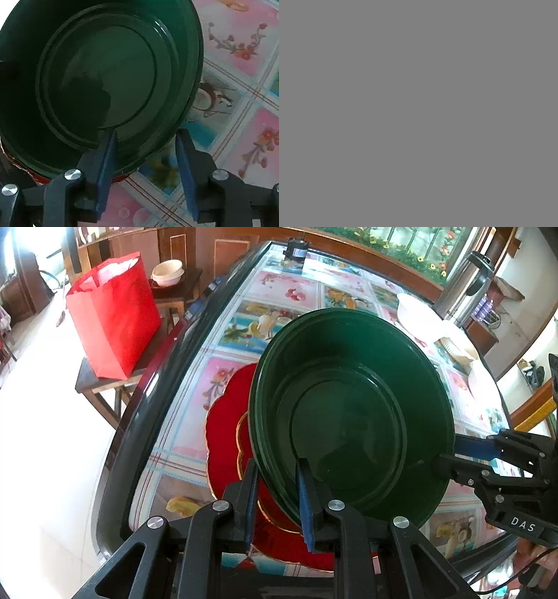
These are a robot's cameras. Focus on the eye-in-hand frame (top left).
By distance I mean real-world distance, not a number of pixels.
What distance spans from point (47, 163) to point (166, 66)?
0.123 meters

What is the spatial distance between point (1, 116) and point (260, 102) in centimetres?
24.6

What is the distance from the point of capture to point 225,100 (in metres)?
0.209

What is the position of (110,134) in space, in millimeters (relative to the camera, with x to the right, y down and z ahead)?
(-15, 12, 116)

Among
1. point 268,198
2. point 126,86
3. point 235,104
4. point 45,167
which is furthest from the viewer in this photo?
point 235,104

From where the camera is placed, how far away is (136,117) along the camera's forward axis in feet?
0.559

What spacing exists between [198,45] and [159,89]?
5.7cm

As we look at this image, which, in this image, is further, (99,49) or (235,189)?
(99,49)

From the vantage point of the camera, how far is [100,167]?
9.0 cm

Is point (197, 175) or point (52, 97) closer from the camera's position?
point (197, 175)

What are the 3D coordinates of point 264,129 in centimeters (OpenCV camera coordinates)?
(12.4, 2.0, 19.3)

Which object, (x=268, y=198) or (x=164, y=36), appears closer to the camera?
(x=268, y=198)

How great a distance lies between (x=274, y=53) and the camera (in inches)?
8.53

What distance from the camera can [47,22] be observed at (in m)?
0.183

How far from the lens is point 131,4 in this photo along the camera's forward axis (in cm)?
16.9

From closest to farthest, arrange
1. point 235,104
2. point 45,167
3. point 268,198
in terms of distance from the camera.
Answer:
point 268,198 → point 45,167 → point 235,104

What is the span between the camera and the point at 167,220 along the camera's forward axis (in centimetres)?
17.7

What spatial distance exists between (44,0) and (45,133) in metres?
0.122

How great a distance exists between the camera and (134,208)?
0.607ft

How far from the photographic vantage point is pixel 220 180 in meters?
0.077

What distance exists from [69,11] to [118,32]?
0.055 m

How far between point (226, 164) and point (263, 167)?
0.129 feet

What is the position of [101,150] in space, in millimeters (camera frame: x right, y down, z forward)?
(-18, 18, 101)
